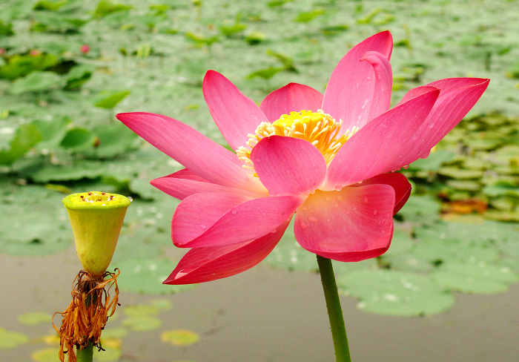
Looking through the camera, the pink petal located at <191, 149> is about 22 in away.
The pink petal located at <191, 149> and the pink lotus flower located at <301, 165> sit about 3 in from each other.
